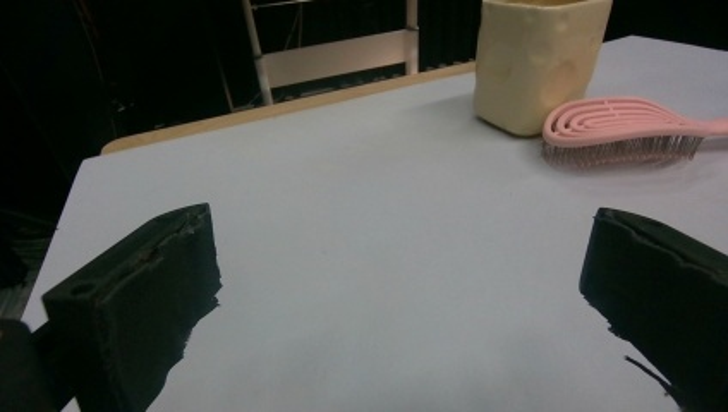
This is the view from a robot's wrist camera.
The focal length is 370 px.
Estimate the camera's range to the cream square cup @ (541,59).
29.9 cm or so.
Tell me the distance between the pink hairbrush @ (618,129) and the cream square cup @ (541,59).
They're about 8.1 cm apart.
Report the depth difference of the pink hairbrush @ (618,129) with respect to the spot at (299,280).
I'd say 5.9 cm.
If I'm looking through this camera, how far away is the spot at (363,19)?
It's roughly 189.2 cm from the lens.
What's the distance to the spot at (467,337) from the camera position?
About 18.3 cm.
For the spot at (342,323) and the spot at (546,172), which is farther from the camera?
the spot at (546,172)
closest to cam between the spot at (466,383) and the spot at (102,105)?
Going with the spot at (466,383).
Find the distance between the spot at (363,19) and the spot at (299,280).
Straight line: 194.5 cm.
